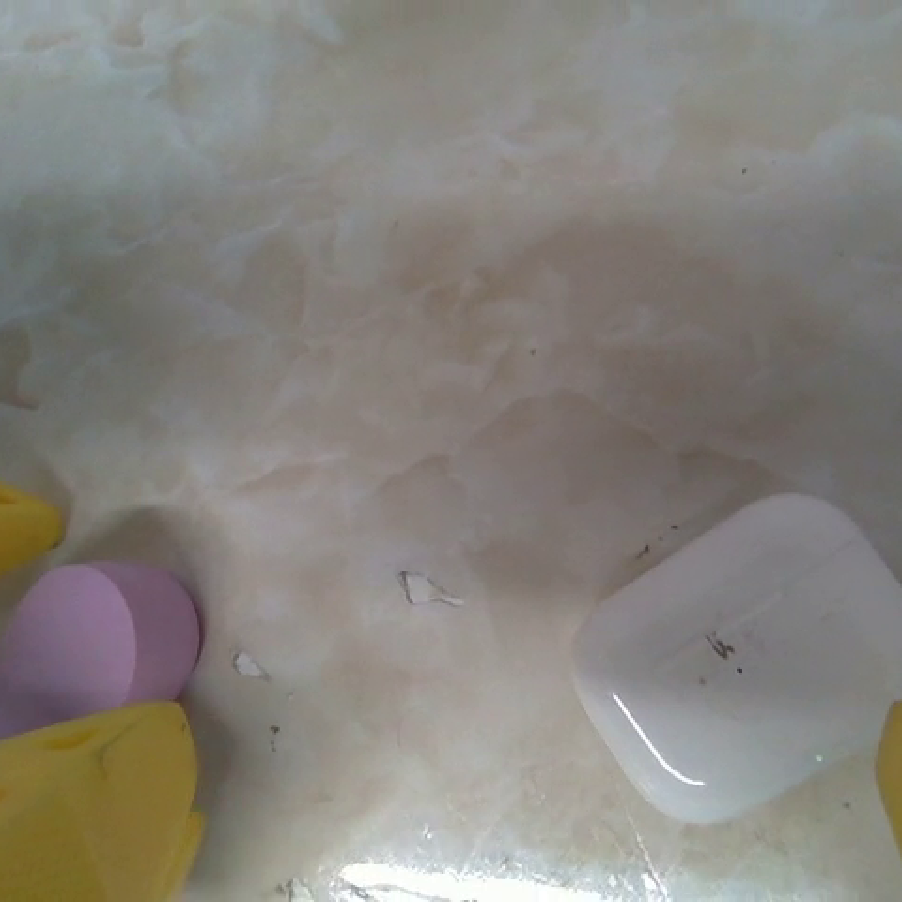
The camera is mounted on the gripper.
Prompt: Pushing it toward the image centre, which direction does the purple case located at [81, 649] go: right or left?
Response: right

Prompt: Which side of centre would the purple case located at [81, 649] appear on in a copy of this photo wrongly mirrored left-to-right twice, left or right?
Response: left

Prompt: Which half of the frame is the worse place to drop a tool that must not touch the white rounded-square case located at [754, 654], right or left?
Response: right

